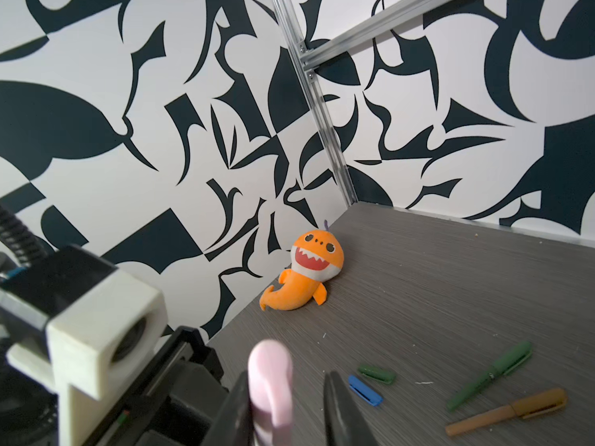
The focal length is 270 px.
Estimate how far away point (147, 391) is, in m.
0.144
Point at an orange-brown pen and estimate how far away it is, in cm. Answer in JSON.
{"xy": [548, 402], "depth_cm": 30.7}
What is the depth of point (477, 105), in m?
0.475
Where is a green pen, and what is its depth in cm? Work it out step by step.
Pixel: (511, 360)
Edges: (448, 409), (531, 344)
Span in pixels = √((531 − 448)² + (409 − 344)²) = 105 px
Real span ≈ 13.7 cm
Depth = focal length × real span / span in pixels = 270 × 13.7 / 105 = 35.2 cm
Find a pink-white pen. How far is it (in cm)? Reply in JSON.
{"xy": [270, 362], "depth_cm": 7.4}
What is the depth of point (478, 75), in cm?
45.0
